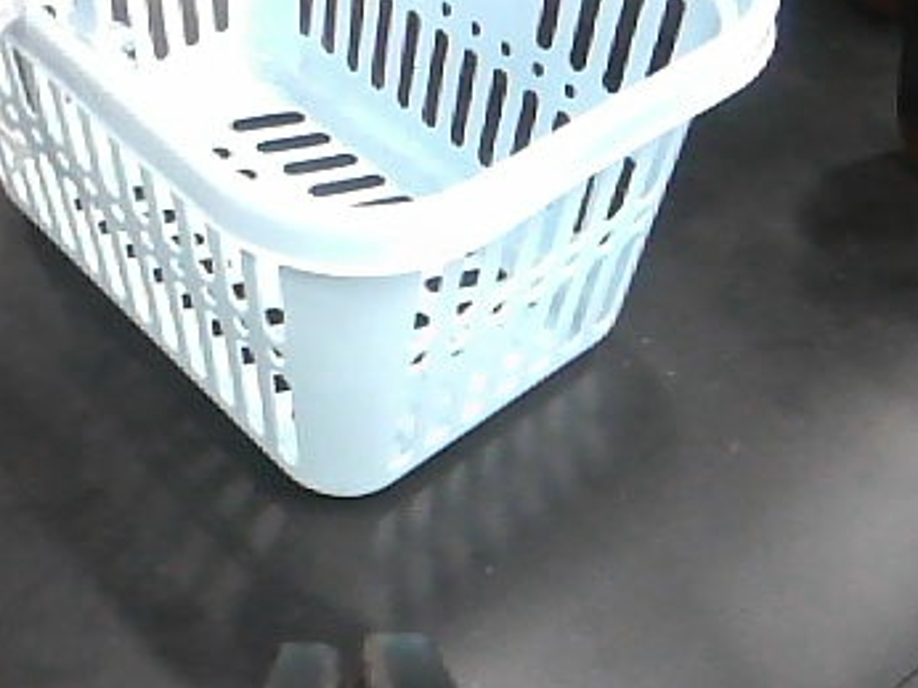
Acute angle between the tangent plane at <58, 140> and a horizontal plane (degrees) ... 86°
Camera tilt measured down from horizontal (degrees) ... 47°
